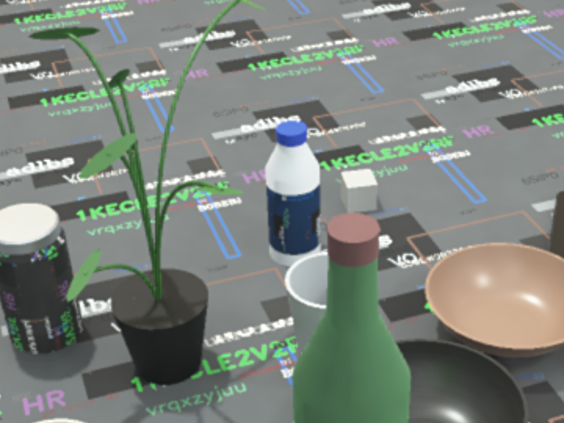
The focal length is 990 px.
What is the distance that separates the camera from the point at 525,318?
3.100 ft

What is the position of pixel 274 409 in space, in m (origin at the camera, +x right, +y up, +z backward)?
(-0.006, -0.174, -0.860)

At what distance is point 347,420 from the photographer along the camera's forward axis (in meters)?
0.595

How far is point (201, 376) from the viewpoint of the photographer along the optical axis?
35.40 inches

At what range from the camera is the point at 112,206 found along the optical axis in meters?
1.143

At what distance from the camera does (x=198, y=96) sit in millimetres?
1365

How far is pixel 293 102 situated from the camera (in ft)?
4.402

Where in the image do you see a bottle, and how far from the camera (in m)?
[293,196], 0.986 m

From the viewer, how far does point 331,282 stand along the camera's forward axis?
0.575m

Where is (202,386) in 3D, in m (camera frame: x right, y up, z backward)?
(-0.072, -0.158, -0.889)

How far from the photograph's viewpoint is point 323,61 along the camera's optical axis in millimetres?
1445
